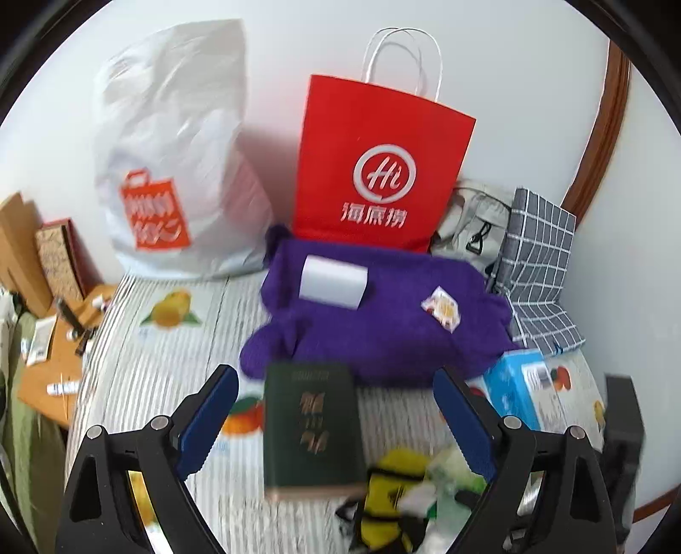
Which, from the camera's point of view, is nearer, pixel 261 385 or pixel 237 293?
pixel 261 385

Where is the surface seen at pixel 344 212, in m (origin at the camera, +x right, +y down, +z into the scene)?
(0.012, -0.118, 0.358)

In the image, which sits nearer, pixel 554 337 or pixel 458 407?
pixel 458 407

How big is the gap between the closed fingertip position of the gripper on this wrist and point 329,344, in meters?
0.18

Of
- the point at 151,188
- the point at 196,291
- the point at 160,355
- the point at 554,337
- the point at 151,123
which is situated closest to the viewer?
the point at 151,123

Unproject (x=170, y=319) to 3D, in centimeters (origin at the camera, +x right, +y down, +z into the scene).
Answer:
(-21.2, 2.9, 28.5)

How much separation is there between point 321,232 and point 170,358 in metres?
0.27

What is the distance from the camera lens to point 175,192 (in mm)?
209

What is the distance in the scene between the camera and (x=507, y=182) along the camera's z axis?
1.510 ft

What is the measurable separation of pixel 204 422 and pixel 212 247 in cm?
25.5

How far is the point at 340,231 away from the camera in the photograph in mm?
382

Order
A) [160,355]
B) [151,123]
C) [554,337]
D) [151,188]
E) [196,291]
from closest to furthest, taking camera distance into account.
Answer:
[151,123], [151,188], [160,355], [196,291], [554,337]

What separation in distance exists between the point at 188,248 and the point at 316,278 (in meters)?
0.16

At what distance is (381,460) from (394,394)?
0.09 metres

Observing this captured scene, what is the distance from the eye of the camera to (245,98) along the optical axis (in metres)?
0.20

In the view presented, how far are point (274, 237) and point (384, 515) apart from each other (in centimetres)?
36.7

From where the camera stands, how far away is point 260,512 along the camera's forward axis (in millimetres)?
171

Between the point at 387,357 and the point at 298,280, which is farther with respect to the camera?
the point at 298,280

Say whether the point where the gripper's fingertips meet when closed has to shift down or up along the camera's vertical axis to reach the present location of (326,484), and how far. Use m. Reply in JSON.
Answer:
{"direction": "down", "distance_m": 0.102}

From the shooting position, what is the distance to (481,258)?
0.42 meters

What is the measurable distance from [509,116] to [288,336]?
571mm

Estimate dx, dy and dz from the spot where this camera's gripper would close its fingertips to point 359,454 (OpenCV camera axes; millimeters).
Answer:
(18, 87, 45)

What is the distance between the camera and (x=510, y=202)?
363 mm

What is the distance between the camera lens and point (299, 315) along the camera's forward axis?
12.81 inches

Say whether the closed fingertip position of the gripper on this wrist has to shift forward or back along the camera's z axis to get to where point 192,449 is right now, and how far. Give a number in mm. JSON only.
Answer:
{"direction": "back", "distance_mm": 67}

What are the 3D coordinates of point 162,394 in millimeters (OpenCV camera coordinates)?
(-188, 107, 224)

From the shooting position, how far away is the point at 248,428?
0.744 ft
